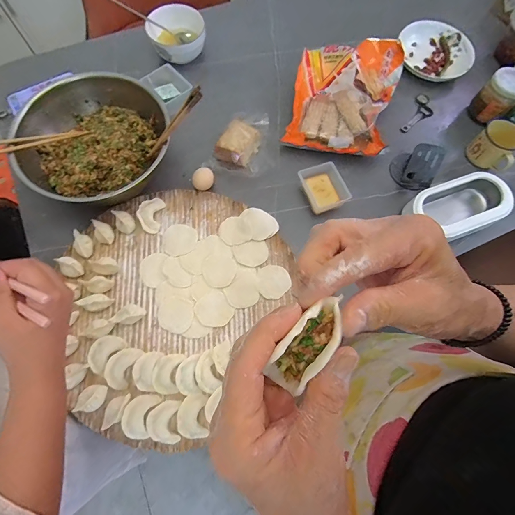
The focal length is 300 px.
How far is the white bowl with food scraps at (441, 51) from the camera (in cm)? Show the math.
Opposite edges: (403, 49), (474, 49)
Physical span ≈ 17.2 cm
Span in pixels = 474 - 403 = 71 px
Depth = focal length * physical span / span in pixels = 300 * 17.2 / 71 = 72.7 cm
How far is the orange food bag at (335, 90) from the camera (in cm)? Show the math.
Opposite edges: (372, 37), (346, 154)
Physical span ≈ 25.0 cm
Span in pixels = sqrt((372 - 346)^2 + (154 - 37)^2) = 120 px
Depth = focal length * physical span / span in pixels = 300 * 25.0 / 120 = 62.5 cm
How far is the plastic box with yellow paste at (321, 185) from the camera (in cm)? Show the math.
Opposite edges: (315, 165), (334, 208)
Physical span ≈ 9.3 cm
Span in pixels = sqrt((334 - 315)^2 + (208 - 165)^2) = 47 px
Depth = focal length * physical span / span in pixels = 300 * 9.3 / 47 = 59.4 cm
